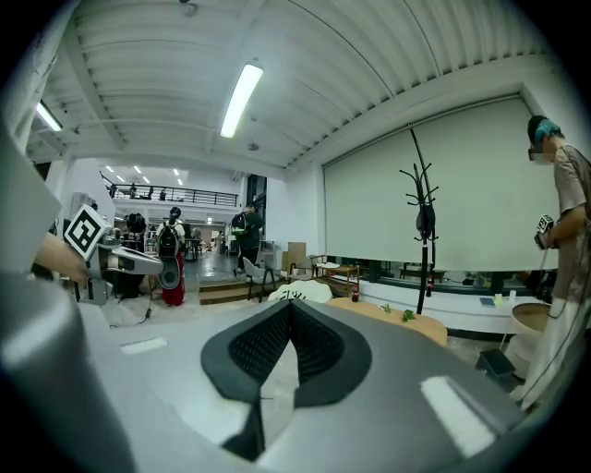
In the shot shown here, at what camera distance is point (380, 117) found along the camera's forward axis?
1.397 metres

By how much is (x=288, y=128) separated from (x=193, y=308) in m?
3.209

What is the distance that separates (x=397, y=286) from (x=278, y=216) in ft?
10.108

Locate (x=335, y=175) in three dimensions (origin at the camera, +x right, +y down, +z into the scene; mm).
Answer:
(807, -982, 2467)

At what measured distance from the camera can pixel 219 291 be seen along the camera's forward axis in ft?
7.171

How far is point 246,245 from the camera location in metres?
2.629

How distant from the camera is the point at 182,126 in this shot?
62.97 inches

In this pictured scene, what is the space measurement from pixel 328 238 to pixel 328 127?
198.5 centimetres

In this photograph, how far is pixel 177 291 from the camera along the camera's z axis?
1.646 meters

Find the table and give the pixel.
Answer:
[407, 325]

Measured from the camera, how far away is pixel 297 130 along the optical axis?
211.0 cm

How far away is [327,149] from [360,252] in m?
1.850

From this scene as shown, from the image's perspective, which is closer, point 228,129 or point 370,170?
point 228,129

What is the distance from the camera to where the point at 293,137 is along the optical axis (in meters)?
2.283

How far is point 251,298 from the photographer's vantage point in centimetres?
221.8

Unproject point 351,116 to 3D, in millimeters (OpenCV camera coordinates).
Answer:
(910, -1726, 1728)

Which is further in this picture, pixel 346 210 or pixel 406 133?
pixel 346 210

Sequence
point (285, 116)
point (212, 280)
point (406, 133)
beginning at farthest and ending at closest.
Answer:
point (212, 280), point (285, 116), point (406, 133)
